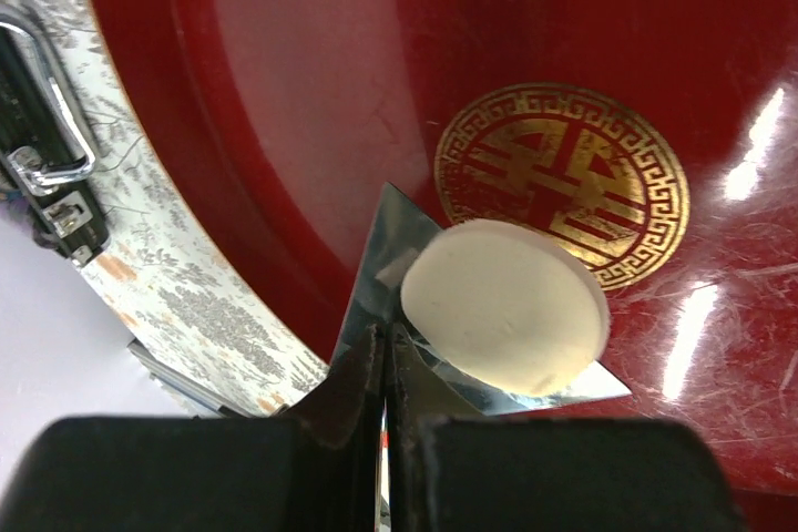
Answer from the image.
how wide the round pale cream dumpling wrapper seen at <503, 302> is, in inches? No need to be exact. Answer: 2 inches.
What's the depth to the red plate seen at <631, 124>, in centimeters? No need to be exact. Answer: 11 centimeters.
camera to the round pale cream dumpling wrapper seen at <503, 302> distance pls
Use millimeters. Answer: 125 millimeters.
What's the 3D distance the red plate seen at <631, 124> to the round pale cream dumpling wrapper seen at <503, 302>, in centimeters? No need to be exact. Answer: 5 centimeters.
